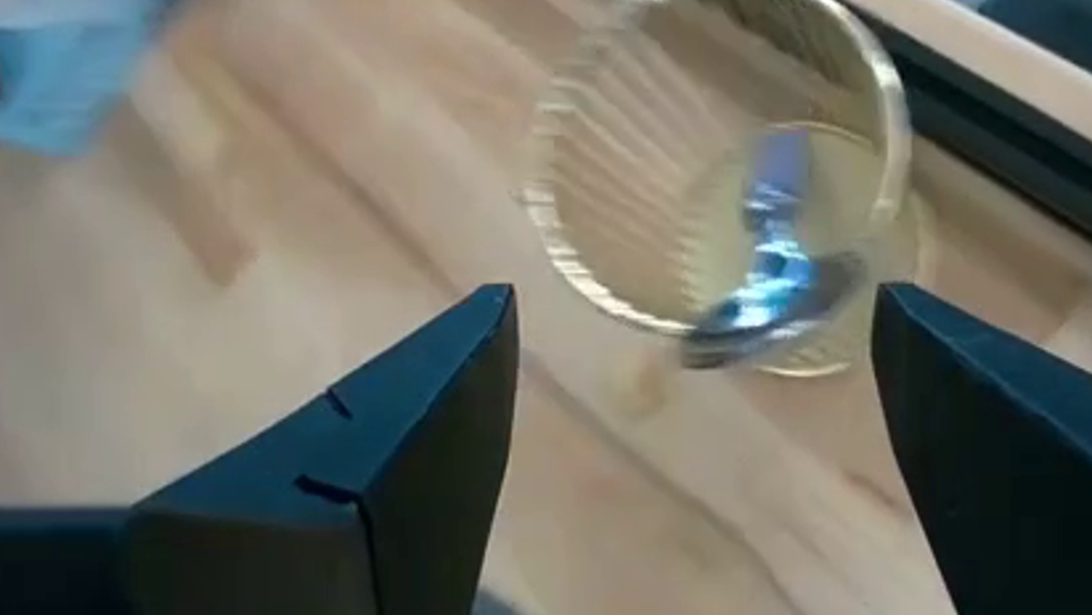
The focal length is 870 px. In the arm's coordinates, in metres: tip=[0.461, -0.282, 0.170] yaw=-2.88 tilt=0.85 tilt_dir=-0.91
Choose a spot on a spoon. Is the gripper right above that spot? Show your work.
Spoon: pixel (793, 290)
Spot straight below the gripper: (913, 465)
Offset right in the image ~ -0.009 m
Offset up in the image ~ 0.027 m
Image right, in the arm's axes = (cos(yaw), sin(yaw)) = (cos(-2.88), sin(-2.88)) = (-0.966, -0.259)
Image up, in the arm's axes = (-sin(yaw), cos(yaw)) = (0.259, -0.966)
Move = offset right * image right + offset up * image up = -0.009 * (-0.966, -0.259) + 0.027 * (0.259, -0.966) = (0.016, -0.024) m
Target = tip + move = (0.461, -0.282) + (0.016, -0.024) = (0.477, -0.306) m
Length of the move = sqrt(0.016**2 + (-0.024)**2) = 0.029 m
Lined up (within 0.02 m)? 0.029 >= 0.02, so no
